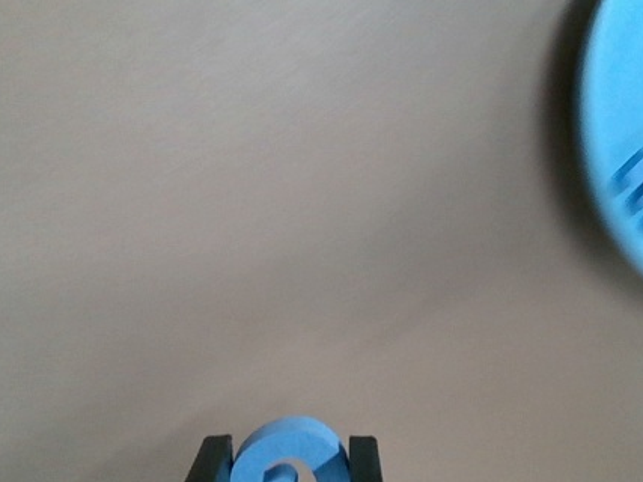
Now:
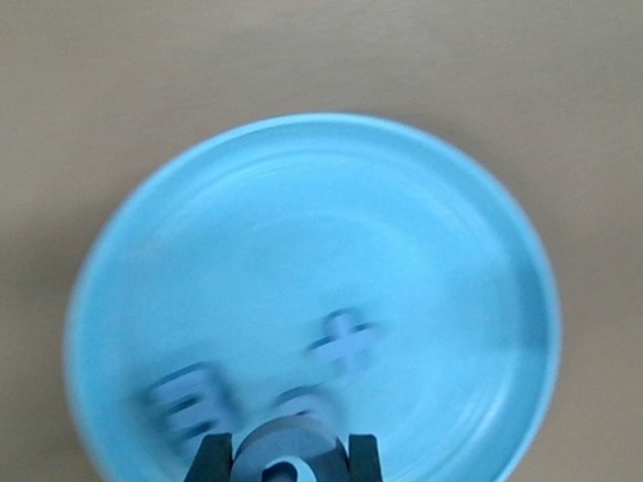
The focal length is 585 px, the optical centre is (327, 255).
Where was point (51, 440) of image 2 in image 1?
[537, 266]
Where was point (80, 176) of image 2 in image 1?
[517, 9]
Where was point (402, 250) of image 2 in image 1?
out of view
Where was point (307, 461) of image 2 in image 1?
moved
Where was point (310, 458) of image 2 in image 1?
moved
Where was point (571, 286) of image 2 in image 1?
out of view
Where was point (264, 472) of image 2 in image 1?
moved
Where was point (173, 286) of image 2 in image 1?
[612, 84]
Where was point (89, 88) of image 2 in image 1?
out of view
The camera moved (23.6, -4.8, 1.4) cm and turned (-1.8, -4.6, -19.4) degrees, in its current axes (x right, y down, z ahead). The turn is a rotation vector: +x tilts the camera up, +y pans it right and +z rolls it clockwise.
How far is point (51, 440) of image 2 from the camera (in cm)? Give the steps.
In image 1: (537, 266)
Lens distortion: small
Corrected for the turn = (537, 266) rotated by (1.8, 4.6, 19.4) degrees = (577, 327)
Shift in x = 577 − 51 = 526 px
Pixels from centre = 577 − 327 = 250 px
Depth = (focal length × move right − pixels from centre × move ahead) ÷ shift = (585 × 23.6 − 250 × 1.4) ÷ 526 = (13806 − 350) ÷ 526 = 13456 ÷ 526 = 25.6 cm
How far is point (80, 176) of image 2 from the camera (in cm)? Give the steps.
In image 1: (517, 9)
Lens distortion: small
Corrected for the turn = (517, 9) rotated by (1.8, 4.6, 19.4) degrees = (651, 68)
Shift in x = 651 − 80 = 571 px
Pixels from centre = 651 − 327 = 324 px
Depth = (focal length × move right − pixels from centre × move ahead) ÷ shift = (585 × 23.6 − 324 × 1.4) ÷ 571 = (13806 − 453.6) ÷ 571 = 13352.4 ÷ 571 = 23.4 cm
